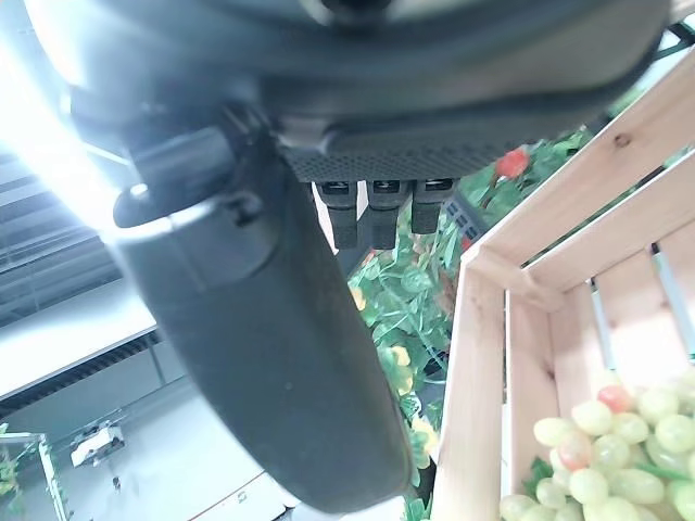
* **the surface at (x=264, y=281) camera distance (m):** 0.06
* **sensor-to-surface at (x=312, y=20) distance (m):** 0.04
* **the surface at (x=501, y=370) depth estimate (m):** 0.34
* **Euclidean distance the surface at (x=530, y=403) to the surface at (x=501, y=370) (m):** 0.04
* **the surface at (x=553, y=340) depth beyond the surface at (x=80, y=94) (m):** 0.32
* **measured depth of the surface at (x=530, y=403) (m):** 0.32
